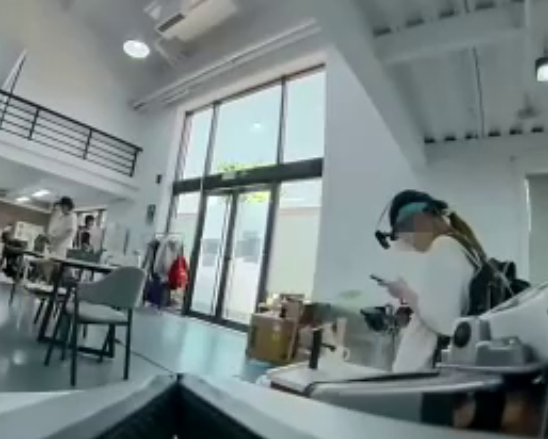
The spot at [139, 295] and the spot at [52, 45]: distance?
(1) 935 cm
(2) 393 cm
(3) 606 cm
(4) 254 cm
3
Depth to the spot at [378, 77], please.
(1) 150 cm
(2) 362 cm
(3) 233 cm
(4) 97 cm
3
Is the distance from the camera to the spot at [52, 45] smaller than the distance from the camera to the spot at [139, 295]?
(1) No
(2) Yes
1
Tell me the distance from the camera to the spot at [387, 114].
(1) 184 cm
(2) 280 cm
2
